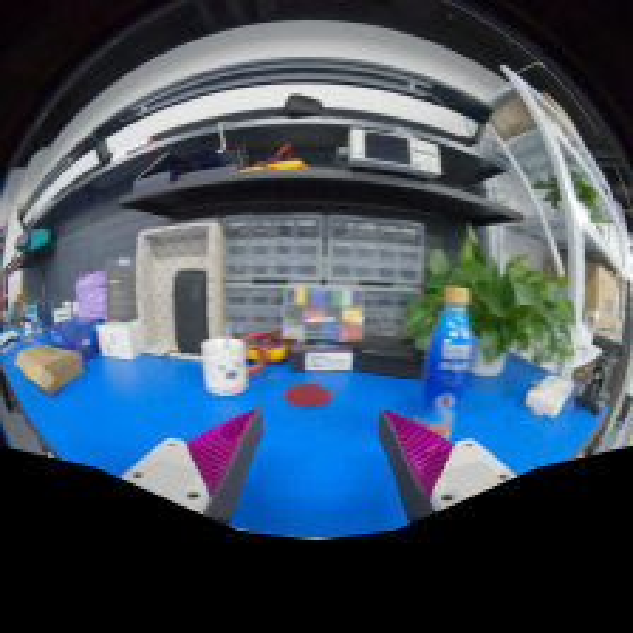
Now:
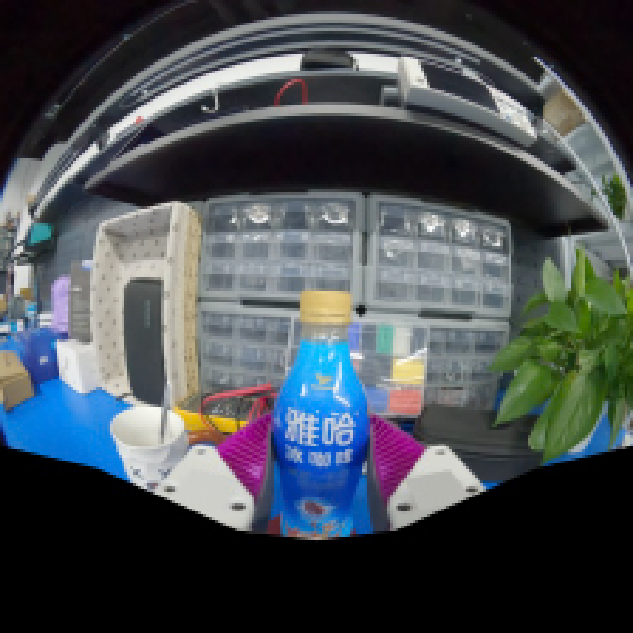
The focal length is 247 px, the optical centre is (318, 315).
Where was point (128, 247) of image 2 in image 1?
[162, 248]
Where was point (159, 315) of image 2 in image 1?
[205, 293]
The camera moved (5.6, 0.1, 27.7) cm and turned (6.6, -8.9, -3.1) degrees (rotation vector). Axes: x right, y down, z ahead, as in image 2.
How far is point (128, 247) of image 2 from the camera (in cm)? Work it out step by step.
Same point in image 1: (162, 248)
Lens distortion: too large to triangulate
Estimated depth ≈ 39.8 cm
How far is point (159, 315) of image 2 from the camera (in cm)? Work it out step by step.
Same point in image 1: (205, 293)
Lens distortion: too large to triangulate
Estimated depth ≈ 31.5 cm
